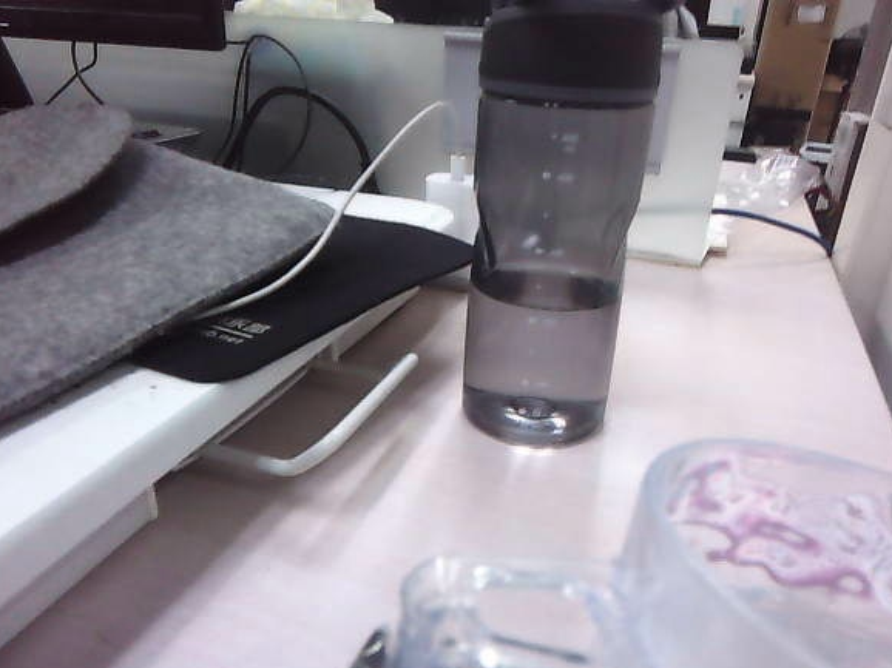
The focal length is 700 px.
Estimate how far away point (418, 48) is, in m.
0.56
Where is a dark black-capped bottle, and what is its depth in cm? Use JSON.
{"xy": [548, 232], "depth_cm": 27.9}
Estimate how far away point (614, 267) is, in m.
0.29
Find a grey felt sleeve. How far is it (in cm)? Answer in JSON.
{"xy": [102, 249], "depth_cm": 29.6}
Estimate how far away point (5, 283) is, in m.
0.27
